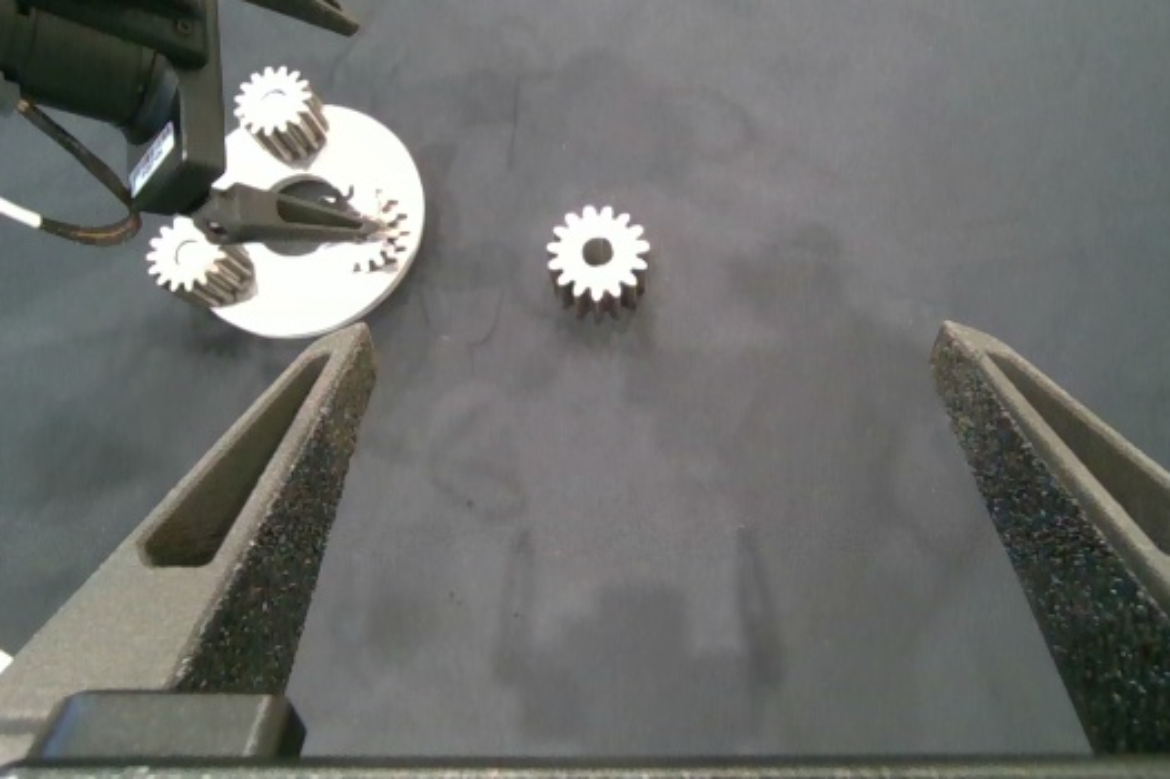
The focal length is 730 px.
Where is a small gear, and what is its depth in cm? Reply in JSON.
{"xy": [599, 265], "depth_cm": 35.2}
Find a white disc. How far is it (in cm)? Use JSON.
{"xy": [316, 297], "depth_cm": 38.1}
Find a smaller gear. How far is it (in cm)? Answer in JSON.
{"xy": [199, 268], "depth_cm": 36.3}
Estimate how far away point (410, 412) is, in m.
0.371
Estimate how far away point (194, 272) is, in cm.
36.2
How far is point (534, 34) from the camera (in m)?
0.423
